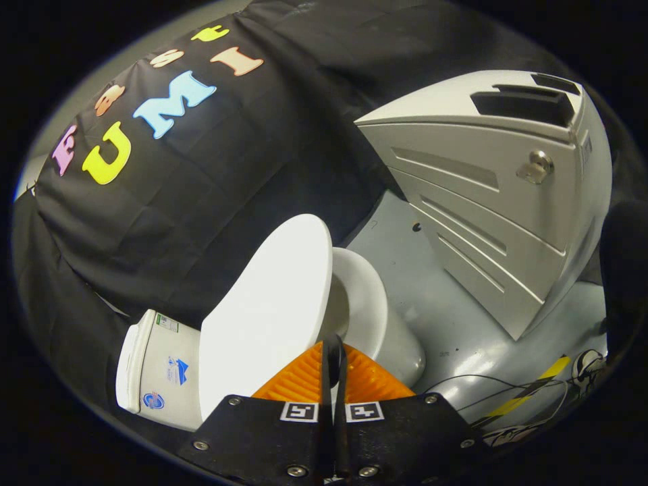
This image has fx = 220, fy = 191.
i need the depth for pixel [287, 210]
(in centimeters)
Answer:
Approximately 101.9 cm.
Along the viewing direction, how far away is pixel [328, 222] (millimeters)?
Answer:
Approximately 1138 mm.
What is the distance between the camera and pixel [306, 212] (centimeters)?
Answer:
Approximately 106.1 cm.
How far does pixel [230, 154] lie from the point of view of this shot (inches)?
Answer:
Approximately 32.4 in.
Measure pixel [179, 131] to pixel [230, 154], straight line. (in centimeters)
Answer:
Approximately 29.4 cm.
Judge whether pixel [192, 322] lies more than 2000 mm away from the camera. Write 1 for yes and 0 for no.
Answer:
0
